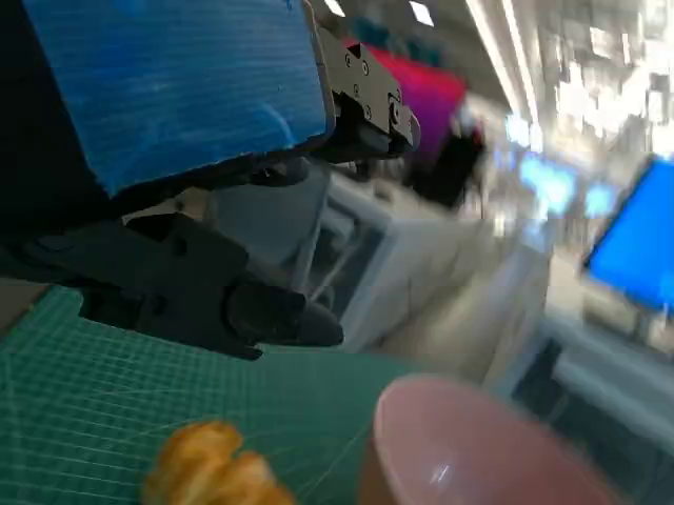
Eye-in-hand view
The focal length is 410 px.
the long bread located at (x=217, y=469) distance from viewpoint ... 9.0 inches
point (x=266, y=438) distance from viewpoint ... 12.8 inches
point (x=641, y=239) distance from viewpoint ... 35.7 inches
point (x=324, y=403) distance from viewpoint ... 15.7 inches
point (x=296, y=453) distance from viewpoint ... 12.8 inches
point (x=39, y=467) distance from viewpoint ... 9.0 inches
